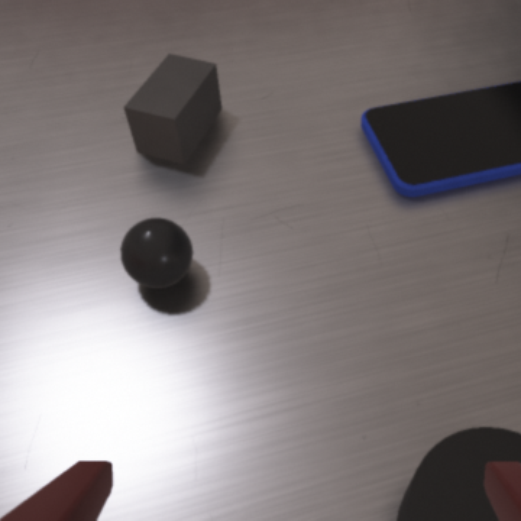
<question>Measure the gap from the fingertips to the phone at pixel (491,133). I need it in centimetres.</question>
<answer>26.9</answer>
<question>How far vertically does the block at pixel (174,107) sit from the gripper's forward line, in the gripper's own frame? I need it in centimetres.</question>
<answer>up by 7.2</answer>
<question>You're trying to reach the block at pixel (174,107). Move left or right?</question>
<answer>left</answer>
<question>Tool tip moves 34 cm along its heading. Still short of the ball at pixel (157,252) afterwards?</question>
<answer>No.</answer>
